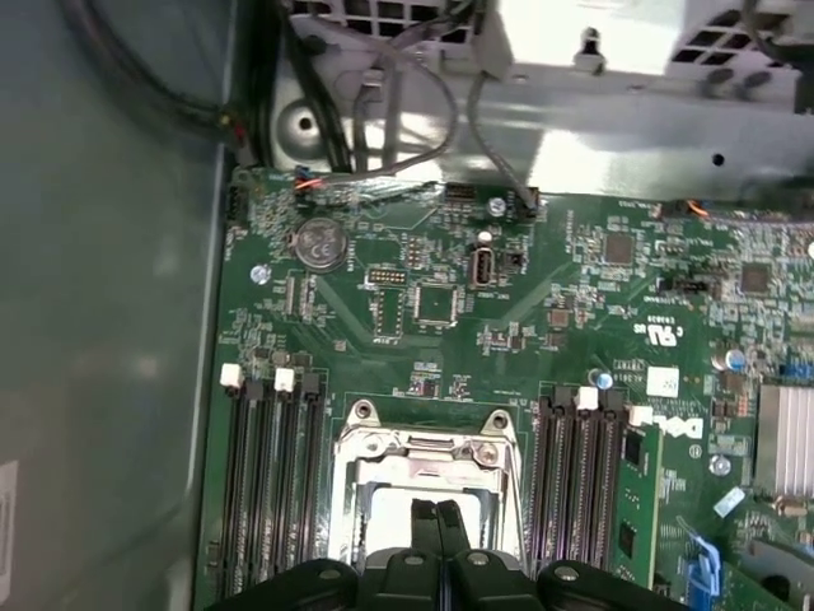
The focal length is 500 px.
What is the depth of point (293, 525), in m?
0.202
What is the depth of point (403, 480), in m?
0.198
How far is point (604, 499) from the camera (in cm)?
20.2
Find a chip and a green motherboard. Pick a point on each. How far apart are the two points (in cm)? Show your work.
Chip: pixel (617, 242), depth ~ 20.8 cm
Green motherboard: pixel (586, 349), depth ~ 20.7 cm
Difference in the image plane ~ 4.6 cm
Depth difference = 20.8 - 20.7 = 0.1 cm
Straight-line distance = sqrt(difference in the image plane**2 + depth difference**2) = sqrt(4.6**2 + 0.1**2) = 4.6 cm
